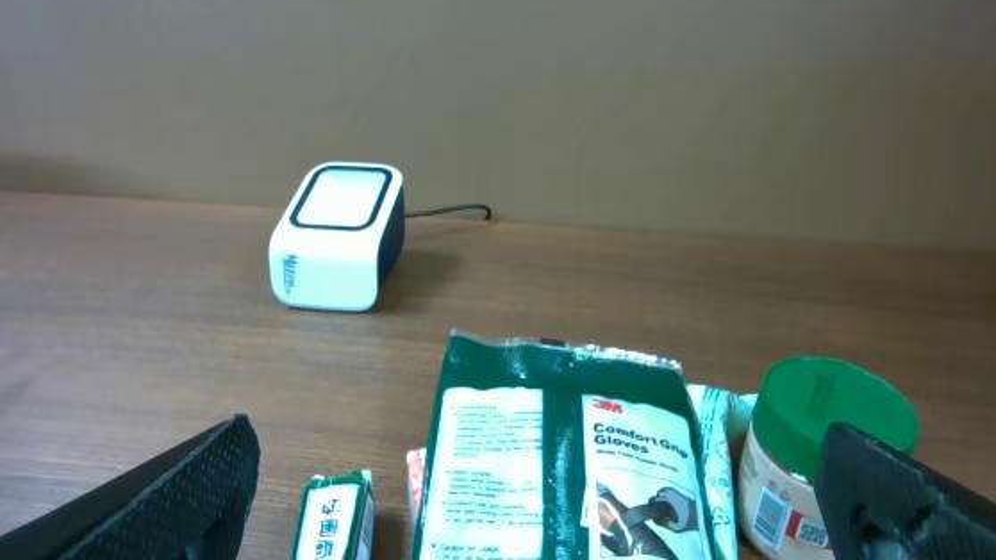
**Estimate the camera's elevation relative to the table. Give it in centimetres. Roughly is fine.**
26cm

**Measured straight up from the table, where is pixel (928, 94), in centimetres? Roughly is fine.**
16cm

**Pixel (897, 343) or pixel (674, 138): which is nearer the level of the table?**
Pixel (897, 343)

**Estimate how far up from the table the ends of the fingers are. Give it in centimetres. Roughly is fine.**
19cm

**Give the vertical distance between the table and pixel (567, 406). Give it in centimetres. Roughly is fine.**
6cm

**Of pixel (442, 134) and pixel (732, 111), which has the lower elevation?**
Pixel (442, 134)

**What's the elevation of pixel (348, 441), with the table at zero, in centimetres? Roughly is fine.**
0cm

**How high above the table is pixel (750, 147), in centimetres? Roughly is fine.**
10cm

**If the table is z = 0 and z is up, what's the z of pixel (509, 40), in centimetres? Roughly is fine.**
19cm

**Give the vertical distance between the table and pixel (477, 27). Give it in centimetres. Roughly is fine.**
20cm

